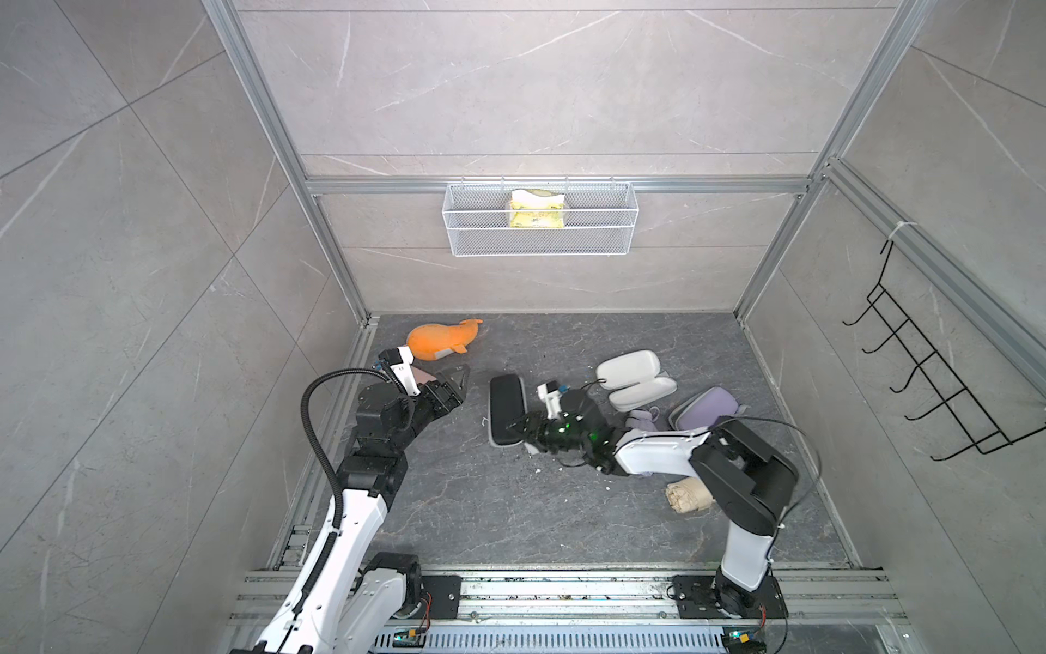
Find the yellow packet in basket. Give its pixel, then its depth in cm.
(529, 207), 88.8 cm
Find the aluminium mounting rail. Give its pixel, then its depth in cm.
(809, 598), 76.7 cm
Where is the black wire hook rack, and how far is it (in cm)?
(924, 361), 68.9 cm
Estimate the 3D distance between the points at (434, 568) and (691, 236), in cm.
100.3
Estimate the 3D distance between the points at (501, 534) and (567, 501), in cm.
15.8
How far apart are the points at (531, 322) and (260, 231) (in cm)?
70.4
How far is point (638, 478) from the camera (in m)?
0.903
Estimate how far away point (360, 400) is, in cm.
56.6
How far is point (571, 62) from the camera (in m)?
0.755
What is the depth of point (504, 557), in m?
0.800
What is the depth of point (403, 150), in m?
0.889
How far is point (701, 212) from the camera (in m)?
1.009
